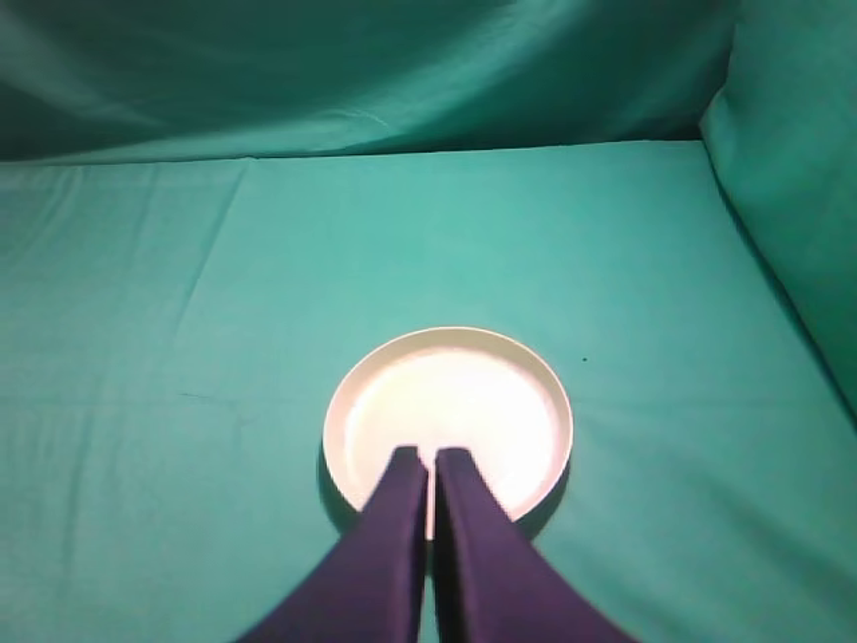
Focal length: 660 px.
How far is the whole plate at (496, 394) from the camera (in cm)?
49.0
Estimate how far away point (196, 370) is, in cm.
58.9
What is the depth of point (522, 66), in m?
0.715
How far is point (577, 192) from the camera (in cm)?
69.7
